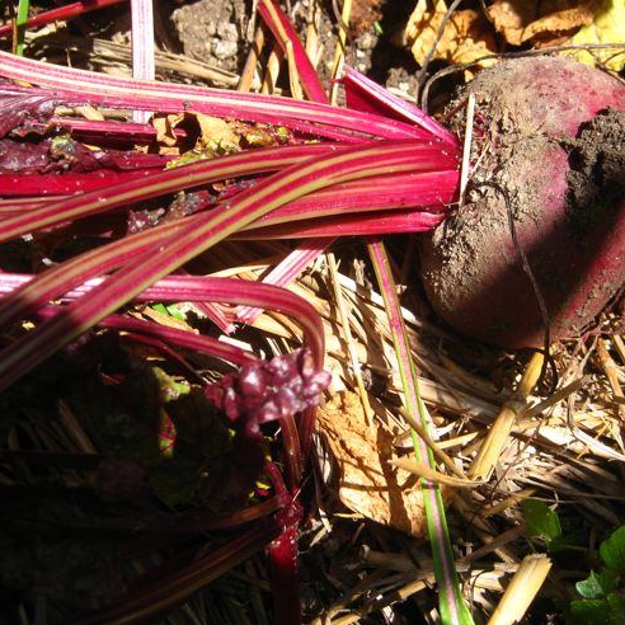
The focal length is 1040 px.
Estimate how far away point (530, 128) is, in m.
0.34
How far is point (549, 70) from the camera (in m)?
0.35
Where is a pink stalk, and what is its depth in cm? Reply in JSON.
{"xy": [177, 97], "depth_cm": 33.5}
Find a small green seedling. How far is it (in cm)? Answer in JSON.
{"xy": [606, 581], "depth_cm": 31.4}
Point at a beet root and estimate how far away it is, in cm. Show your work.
Pixel: (549, 201)
Edge pixels: (493, 343), (595, 69)
Apparent size = √((595 − 493)² + (343 − 69)²) = 292 px
Real size ≈ 9.7 cm
Distance from the camera = focal length × real size ÷ apparent size = 1040 × 9.7 ÷ 292 = 34.5 cm
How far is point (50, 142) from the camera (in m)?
0.32
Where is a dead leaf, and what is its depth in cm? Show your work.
Pixel: (370, 468)
Edge pixels: (327, 402), (413, 536)
Apparent size = √((413 − 327)² + (536 − 402)²) = 159 px
Real size ≈ 5.2 cm
Distance from the camera = focal length × real size ÷ apparent size = 1040 × 5.2 ÷ 159 = 34.0 cm
